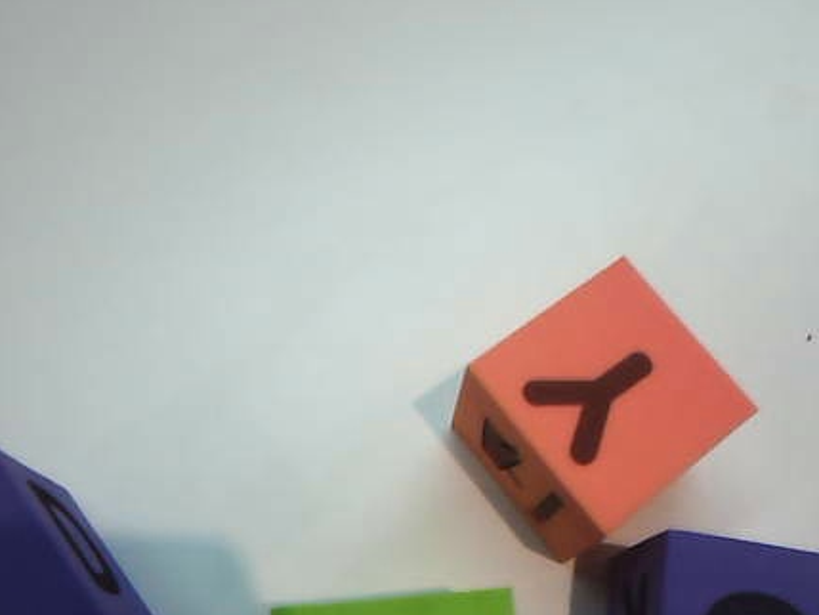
distance camera to the orange cube at x=602, y=400 ... 20.2 centimeters
the orange cube at x=602, y=400 aperture needed ... 6.5 centimeters
